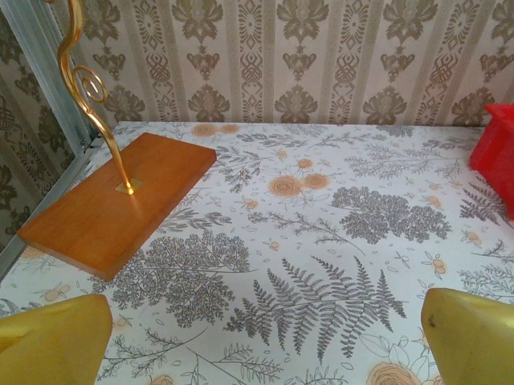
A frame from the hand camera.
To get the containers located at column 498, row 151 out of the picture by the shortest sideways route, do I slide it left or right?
right

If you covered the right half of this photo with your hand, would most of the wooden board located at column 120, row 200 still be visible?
yes

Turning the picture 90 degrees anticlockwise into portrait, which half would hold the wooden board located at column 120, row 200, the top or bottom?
bottom

